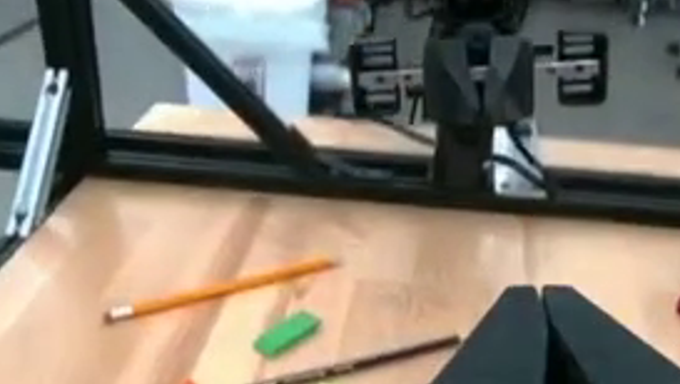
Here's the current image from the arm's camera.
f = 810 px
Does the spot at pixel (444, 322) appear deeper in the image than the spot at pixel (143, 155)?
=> Nope
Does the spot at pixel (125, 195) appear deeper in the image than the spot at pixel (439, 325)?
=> Yep
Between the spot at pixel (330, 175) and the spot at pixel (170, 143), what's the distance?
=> 17.4 cm
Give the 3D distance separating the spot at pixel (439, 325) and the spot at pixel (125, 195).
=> 33.6 cm
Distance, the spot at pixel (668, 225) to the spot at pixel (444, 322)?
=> 27.3 cm
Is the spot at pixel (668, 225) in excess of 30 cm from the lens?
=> Yep
